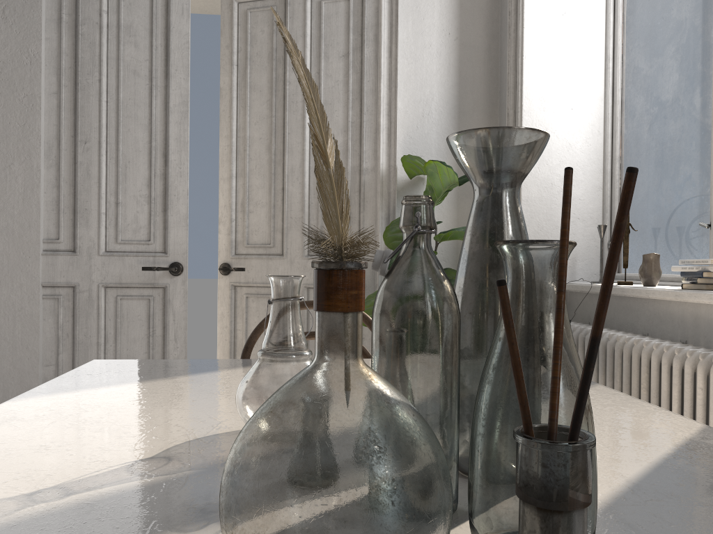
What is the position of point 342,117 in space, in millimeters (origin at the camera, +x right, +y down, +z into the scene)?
(-85, -923, 3670)

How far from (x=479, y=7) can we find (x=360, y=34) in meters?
0.72

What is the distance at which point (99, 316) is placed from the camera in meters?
3.43

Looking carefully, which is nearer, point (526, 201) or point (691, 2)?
point (691, 2)

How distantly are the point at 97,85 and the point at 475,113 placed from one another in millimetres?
2154

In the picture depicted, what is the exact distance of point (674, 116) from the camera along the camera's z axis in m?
2.80

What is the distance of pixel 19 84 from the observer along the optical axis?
3365 mm

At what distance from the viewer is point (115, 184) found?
346 cm

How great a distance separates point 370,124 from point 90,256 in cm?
175

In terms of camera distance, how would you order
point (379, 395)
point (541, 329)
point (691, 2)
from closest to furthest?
point (379, 395) < point (541, 329) < point (691, 2)

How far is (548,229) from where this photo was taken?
3305 millimetres

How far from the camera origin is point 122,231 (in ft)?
11.4

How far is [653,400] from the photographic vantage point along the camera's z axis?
7.28ft

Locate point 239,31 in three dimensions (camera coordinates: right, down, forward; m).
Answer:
(-0.73, -1.51, 3.86)

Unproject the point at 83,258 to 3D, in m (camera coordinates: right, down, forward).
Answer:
(-1.51, -0.08, 3.43)

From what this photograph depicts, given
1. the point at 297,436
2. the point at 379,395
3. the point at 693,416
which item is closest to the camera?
the point at 297,436

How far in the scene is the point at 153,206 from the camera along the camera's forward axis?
3478 mm

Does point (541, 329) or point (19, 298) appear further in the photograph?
point (19, 298)

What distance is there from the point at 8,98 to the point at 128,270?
44.3 inches

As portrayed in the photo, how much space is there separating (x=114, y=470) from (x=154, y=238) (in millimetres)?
2954

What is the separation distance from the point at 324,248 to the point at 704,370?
76.2 inches

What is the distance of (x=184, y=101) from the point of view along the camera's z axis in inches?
137
